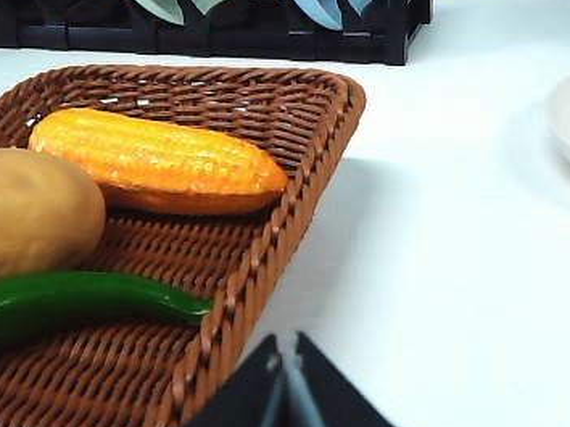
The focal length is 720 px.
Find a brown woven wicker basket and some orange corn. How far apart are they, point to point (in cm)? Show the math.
Brown woven wicker basket: pixel (78, 403), depth ≈ 25.6 cm
Orange corn: pixel (150, 165), depth ≈ 34.0 cm
Gap in the image plane ≈ 9.0 cm
Depth gap = 34.0 - 25.6 = 8.4 cm
Straight-line distance = √(gap in the image plane² + depth gap²) = √(9.0² + 8.4²) = 12.3 cm
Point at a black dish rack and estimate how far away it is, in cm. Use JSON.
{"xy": [36, 12], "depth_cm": 68.8}
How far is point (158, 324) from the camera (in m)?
0.289
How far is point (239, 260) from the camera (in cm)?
33.0
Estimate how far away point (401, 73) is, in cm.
55.3
